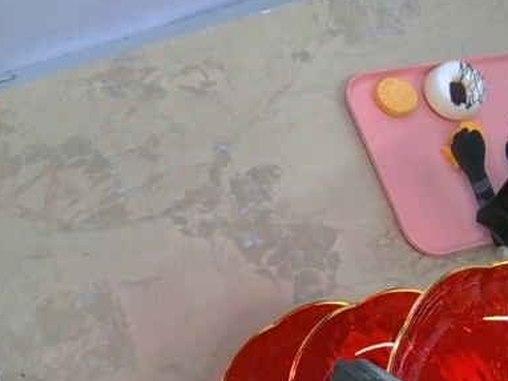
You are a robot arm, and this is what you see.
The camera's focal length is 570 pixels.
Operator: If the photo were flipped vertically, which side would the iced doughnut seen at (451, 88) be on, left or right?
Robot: right
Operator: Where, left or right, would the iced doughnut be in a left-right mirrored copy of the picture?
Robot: left
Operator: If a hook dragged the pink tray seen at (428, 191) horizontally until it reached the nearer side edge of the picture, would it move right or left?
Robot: right
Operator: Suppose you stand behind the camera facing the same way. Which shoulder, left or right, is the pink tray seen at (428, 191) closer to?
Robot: right
